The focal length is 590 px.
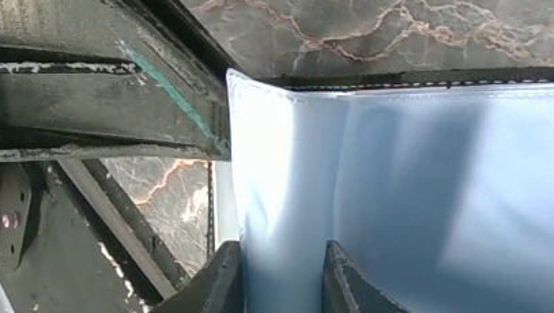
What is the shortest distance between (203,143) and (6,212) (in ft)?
0.90

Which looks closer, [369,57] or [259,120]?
[259,120]

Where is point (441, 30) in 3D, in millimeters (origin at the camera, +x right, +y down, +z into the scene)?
(43, -33, 154)

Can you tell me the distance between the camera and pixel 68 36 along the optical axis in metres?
0.15

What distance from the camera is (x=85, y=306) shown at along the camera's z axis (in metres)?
0.31

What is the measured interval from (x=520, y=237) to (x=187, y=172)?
0.480 ft

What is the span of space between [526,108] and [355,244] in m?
0.05

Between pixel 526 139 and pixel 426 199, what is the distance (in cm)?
2.7

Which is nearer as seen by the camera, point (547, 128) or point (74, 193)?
point (547, 128)

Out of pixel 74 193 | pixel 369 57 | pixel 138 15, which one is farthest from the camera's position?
pixel 74 193

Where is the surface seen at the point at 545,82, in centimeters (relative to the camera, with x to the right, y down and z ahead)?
(5.9, -1.6, 12.9)

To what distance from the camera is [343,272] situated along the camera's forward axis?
114 millimetres

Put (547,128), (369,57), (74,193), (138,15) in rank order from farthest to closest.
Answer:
(74,193), (369,57), (138,15), (547,128)

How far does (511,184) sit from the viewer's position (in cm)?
12.8

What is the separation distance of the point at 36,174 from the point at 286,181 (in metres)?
0.27

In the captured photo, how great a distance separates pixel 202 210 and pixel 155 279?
66 millimetres

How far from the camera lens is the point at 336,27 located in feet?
0.59

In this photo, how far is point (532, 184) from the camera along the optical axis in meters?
0.12

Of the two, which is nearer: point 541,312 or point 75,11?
point 541,312

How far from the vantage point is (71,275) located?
0.32 m

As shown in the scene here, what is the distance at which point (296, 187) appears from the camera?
0.12m

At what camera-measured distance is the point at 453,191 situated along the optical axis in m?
0.14

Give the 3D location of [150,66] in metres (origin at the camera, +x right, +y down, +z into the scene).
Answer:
(-0.031, -0.022, 0.147)
